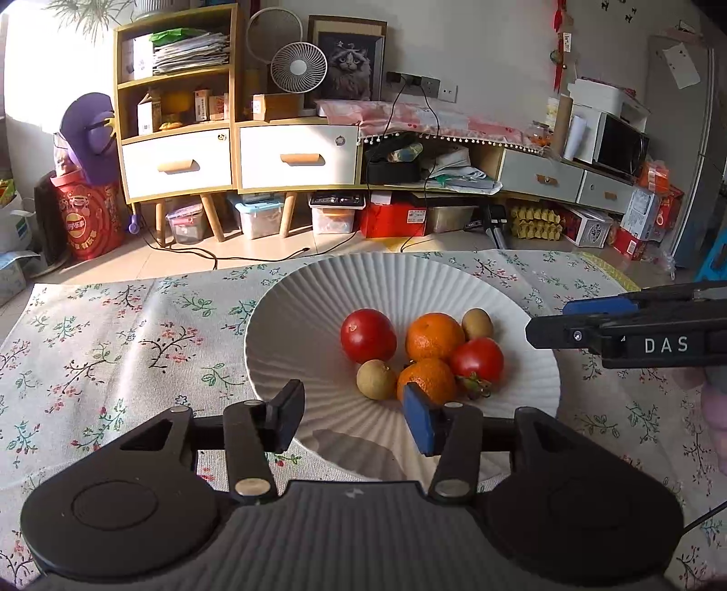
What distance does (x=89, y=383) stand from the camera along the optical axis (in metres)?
0.196

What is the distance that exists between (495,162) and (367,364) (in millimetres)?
1160

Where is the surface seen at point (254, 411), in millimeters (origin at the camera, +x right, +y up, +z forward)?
(-31, -31, 100)

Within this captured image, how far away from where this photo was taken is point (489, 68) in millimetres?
1063

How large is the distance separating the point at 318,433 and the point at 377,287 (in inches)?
5.81

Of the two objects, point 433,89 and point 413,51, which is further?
point 433,89

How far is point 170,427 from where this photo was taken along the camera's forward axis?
0.083 meters

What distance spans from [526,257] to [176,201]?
1044 millimetres

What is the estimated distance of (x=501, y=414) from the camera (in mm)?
183

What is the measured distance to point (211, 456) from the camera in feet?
0.558

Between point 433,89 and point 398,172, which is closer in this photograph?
point 398,172

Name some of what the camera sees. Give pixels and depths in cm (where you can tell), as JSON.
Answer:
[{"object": "red tomato", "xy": [368, 336], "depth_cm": 21.7}, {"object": "small brown kiwi", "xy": [376, 379], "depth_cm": 20.1}, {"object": "floral-cloth table", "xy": [118, 328], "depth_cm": 25.1}, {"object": "white ribbed plate", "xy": [314, 291], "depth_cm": 25.5}, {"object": "small orange", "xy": [426, 380]}, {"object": "larger orange", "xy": [435, 336], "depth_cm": 21.8}]

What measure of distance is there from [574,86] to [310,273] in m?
1.671

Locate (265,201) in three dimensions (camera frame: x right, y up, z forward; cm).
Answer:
(-29.7, 37.1, 107.5)

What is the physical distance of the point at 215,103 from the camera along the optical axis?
87.9 cm

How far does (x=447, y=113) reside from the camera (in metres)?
0.995

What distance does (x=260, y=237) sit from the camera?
1115 millimetres
